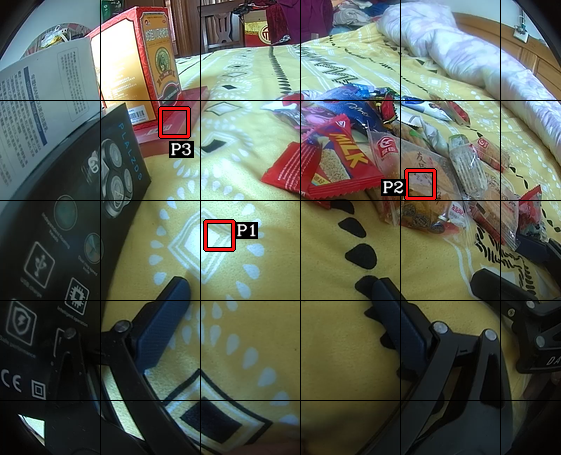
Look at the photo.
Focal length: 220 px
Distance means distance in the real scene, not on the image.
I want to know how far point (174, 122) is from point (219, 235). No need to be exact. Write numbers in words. Fifteen centimetres.
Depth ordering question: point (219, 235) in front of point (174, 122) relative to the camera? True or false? True.
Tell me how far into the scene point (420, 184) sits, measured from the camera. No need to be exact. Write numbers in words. Ten centimetres.
